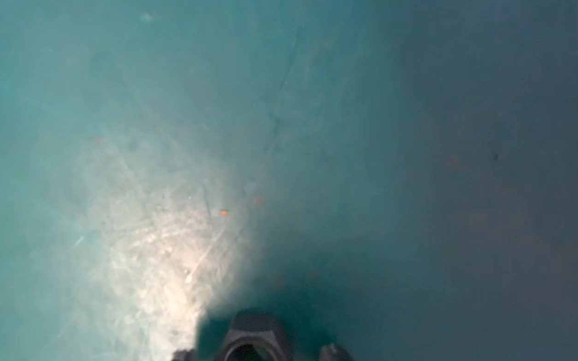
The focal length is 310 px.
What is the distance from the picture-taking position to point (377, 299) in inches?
3.70

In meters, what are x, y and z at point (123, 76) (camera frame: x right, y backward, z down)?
(-0.050, -0.090, -0.029)

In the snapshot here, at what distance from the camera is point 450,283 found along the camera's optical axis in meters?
0.095

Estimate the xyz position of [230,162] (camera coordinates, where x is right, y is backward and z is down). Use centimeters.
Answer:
(-1.8, -9.2, -0.5)

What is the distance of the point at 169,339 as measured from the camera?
0.303ft

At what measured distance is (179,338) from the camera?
9.3 cm

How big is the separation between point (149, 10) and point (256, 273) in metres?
0.079

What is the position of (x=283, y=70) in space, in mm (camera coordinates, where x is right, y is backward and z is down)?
(-2, -92, -29)

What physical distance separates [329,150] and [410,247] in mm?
35

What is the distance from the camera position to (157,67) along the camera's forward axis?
0.090m

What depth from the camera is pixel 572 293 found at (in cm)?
9.6

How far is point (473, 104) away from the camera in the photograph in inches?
3.69

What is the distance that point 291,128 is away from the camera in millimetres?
92

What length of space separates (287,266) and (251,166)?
0.030 meters

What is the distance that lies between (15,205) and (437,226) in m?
0.131

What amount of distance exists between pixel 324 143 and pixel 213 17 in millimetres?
47

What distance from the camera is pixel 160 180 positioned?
0.300ft

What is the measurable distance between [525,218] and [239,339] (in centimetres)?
8.5
